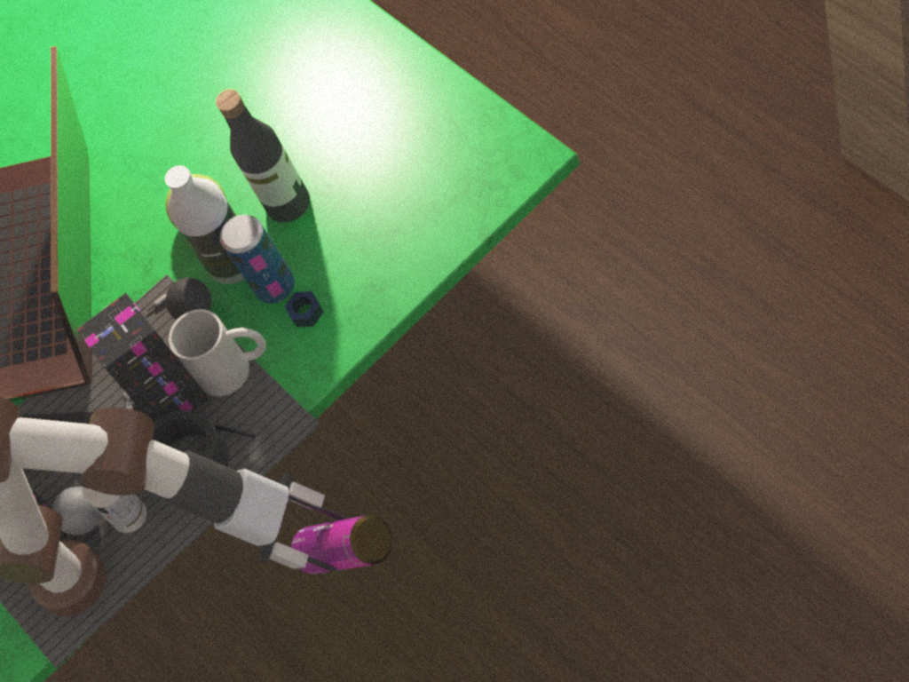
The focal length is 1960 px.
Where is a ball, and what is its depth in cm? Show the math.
Position in the image: (187, 297)
Edges: (165, 302), (208, 290)
Span in pixels = √((208 − 165)² + (302 − 290)²) = 45 px
Physical span ≈ 5.5 cm
Depth = focal length × physical span / span in pixels = 1960 × 5.5 / 45 = 239.6 cm
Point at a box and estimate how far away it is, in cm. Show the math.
Position in the image: (140, 360)
Edges: (118, 383), (167, 345)
Span in pixels = √((167 − 118)² + (383 − 345)²) = 62 px
Physical span ≈ 7.0 cm
Depth = focal length × physical span / span in pixels = 1960 × 7.0 / 62 = 221.3 cm
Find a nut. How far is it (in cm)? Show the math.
Position in the image: (302, 301)
Edges: (294, 292), (313, 326)
Span in pixels = √((313 − 294)² + (326 − 292)²) = 39 px
Physical span ≈ 5.0 cm
Depth = focal length × physical span / span in pixels = 1960 × 5.0 / 39 = 251.3 cm
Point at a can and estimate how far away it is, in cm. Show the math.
Position in the image: (257, 258)
Edges: (240, 270), (275, 247)
Span in pixels = √((275 − 240)² + (270 − 247)²) = 42 px
Physical span ≈ 5.1 cm
Depth = focal length × physical span / span in pixels = 1960 × 5.1 / 42 = 238.0 cm
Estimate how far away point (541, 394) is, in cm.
321.4
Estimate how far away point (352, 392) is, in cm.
329.8
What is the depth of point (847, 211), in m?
3.239
